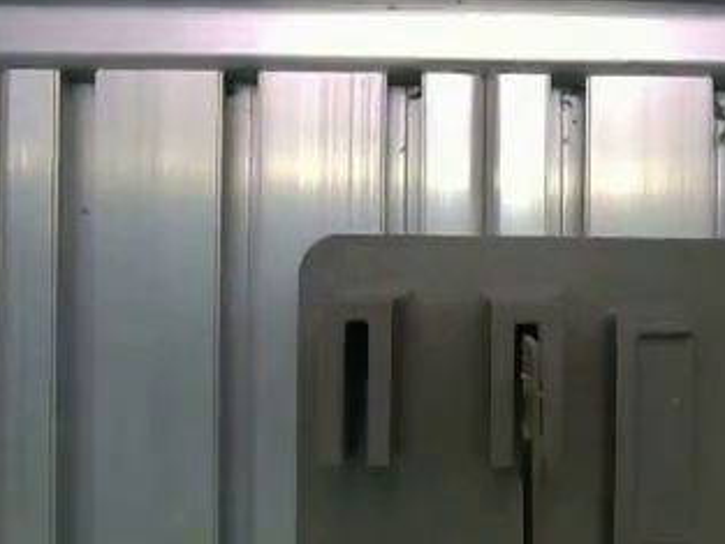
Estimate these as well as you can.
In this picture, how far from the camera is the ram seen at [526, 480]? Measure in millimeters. 188 mm
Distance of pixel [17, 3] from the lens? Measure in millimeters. 236 mm
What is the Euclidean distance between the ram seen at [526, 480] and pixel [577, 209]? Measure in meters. 0.070 m
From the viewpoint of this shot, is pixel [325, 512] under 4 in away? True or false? False
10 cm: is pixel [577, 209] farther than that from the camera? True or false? True
